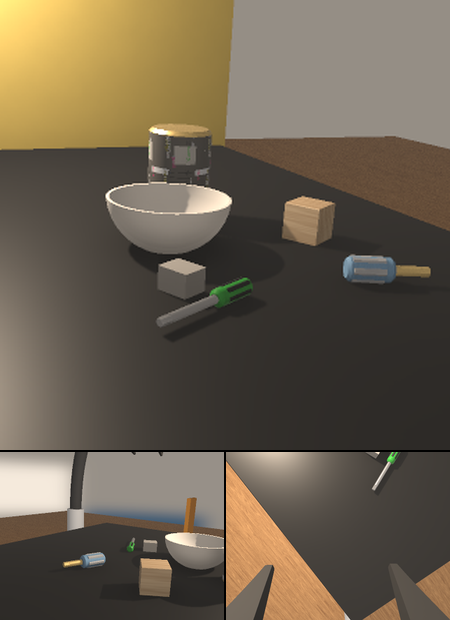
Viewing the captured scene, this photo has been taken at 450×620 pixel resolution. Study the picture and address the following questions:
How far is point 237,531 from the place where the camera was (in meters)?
1.01

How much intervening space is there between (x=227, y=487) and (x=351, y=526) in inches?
38.49

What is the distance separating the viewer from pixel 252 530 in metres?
1.01

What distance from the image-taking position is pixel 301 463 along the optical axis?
13.90 inches

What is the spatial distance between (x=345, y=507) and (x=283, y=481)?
0.486ft

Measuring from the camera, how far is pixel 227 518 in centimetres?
99.8

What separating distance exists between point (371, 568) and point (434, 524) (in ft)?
0.57

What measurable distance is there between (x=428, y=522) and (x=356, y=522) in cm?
16.4

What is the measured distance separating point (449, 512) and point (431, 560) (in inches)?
4.58

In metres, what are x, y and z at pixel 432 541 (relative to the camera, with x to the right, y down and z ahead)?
(0.219, 0.013, 0.374)

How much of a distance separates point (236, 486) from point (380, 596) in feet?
3.42

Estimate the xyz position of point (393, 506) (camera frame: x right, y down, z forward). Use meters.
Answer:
(0.124, -0.066, 0.365)

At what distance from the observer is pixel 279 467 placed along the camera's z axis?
35.3cm

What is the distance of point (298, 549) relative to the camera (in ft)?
1.22

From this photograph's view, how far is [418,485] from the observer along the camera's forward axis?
36.2 centimetres

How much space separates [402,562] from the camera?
1.240 ft

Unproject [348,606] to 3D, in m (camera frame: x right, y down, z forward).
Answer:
(0.026, 0.174, 0.386)

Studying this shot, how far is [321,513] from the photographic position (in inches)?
14.32
